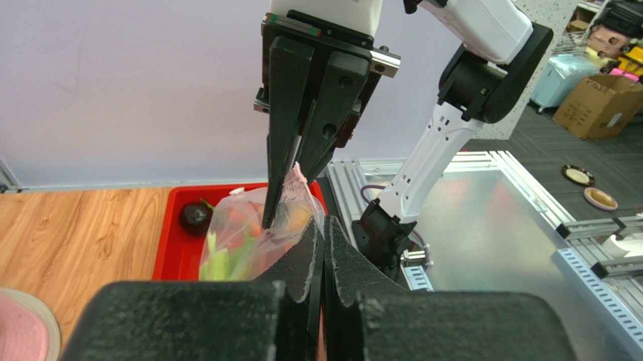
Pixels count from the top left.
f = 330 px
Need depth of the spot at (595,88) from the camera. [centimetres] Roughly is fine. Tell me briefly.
Looking through the camera, the spot at (595,88) is about 277 centimetres away.
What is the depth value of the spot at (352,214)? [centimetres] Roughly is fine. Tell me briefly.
The distance between the lens and the spot at (352,214) is 74 centimetres.
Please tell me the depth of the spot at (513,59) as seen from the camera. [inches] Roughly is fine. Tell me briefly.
The distance from the camera to the spot at (513,59) is 16 inches.
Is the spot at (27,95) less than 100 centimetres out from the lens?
Yes.
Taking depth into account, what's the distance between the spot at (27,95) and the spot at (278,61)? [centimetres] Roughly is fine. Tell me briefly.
Measured in 3D, the distance from the spot at (27,95) to the spot at (278,61) is 70 centimetres.
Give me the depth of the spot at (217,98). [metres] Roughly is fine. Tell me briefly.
The spot at (217,98) is at a depth of 0.69 metres.
